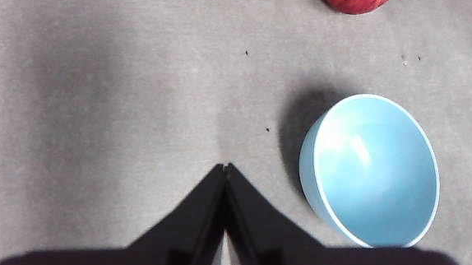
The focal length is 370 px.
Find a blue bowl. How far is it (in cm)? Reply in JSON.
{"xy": [370, 174], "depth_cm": 34.4}
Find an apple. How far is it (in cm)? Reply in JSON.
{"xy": [352, 0], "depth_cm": 36.5}
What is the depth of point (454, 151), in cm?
40.4
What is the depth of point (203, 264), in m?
0.09
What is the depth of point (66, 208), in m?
0.25
